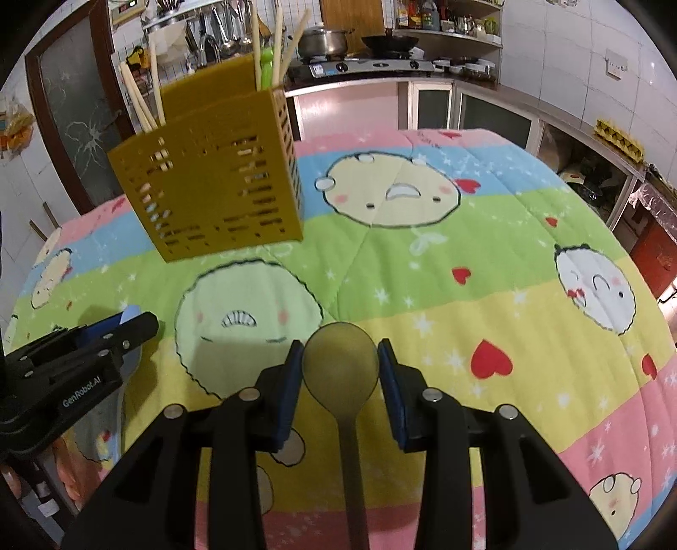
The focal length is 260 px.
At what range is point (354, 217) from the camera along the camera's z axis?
229mm

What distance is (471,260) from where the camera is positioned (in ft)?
0.58

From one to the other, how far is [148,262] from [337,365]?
0.797 feet

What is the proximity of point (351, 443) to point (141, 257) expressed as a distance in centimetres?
28.6

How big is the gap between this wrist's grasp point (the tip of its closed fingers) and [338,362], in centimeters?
1.8

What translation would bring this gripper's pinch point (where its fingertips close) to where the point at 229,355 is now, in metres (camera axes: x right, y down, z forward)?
(-0.074, 0.014, 0.026)

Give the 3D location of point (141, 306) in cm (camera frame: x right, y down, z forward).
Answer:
(-18.5, 2.6, 19.0)

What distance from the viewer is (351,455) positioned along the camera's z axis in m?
0.09

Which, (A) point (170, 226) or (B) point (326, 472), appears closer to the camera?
(B) point (326, 472)

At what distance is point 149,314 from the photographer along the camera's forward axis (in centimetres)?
14.9

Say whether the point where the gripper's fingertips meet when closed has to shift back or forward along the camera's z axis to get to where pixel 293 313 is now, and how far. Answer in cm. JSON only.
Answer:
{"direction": "forward", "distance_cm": 4.4}

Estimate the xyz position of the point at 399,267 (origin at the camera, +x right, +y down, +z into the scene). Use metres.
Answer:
(0.043, -0.008, 0.185)

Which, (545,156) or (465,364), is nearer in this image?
(465,364)

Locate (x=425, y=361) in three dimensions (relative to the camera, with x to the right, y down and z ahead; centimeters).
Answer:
(5.0, 4.9, 14.0)

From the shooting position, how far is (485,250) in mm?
182

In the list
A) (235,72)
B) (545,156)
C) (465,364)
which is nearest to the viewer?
(465,364)

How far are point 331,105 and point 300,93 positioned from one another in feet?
0.60

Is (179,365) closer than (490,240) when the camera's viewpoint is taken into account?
Yes

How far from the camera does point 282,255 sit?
211 mm

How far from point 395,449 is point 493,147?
15.30 inches

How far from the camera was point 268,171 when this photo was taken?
0.18 meters

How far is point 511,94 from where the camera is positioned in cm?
87.1

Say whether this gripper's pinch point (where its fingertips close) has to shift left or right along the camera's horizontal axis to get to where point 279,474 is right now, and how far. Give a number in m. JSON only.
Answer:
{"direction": "left", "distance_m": 0.033}

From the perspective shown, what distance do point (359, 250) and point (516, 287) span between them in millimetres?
125

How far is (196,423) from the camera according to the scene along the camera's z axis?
0.07 metres

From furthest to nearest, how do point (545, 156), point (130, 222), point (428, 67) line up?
1. point (428, 67)
2. point (545, 156)
3. point (130, 222)
